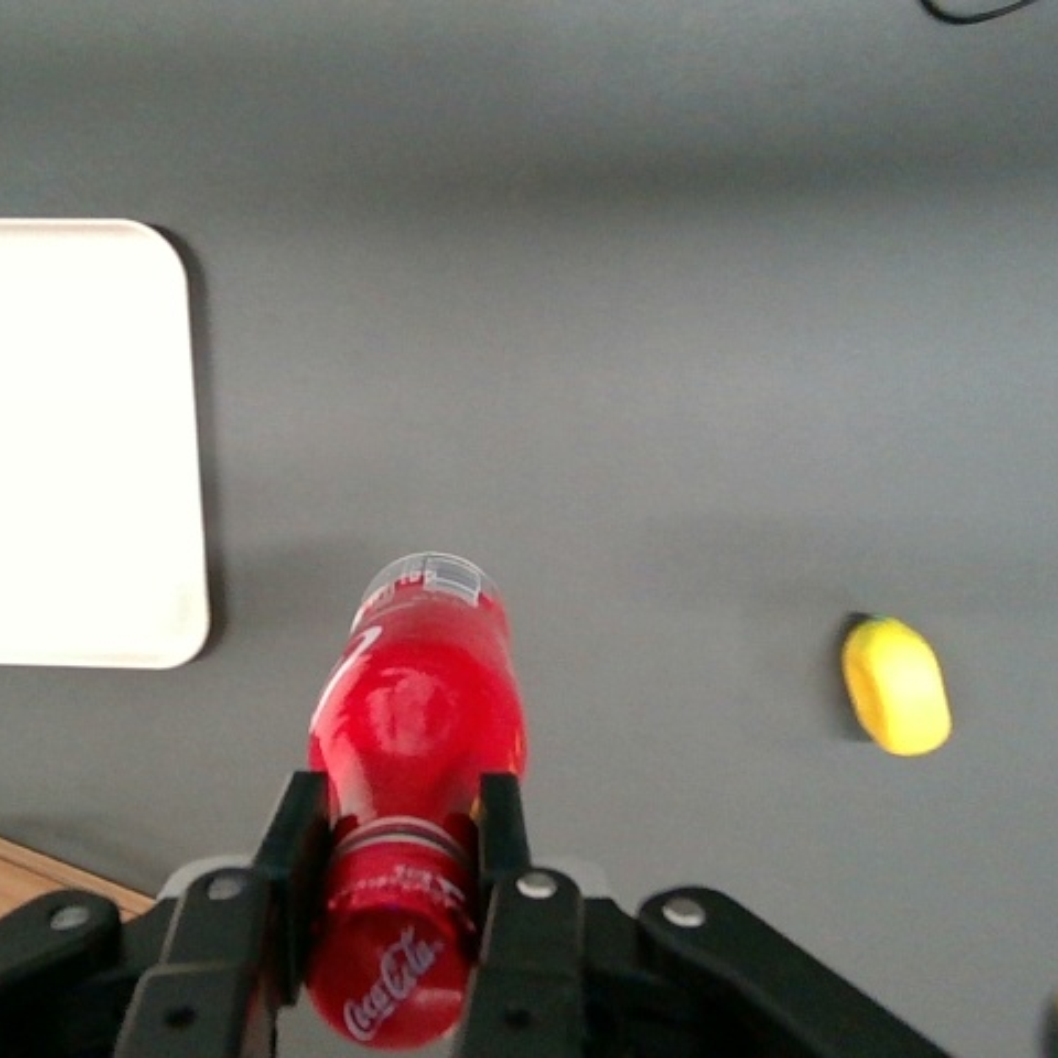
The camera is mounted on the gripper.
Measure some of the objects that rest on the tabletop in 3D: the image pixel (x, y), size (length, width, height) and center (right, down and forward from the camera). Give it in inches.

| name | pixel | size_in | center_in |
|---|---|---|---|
| yellow oval object | [893, 679] | [3.0, 1.8, 1.9] | [8.3, 3.5, 20.6] |

